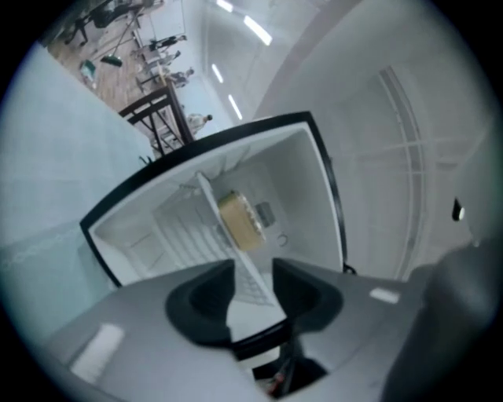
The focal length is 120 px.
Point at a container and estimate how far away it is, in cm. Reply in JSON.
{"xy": [240, 221], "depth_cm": 19.0}
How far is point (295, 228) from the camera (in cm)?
36.4
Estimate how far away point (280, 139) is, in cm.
19.3
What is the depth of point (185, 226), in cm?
32.6
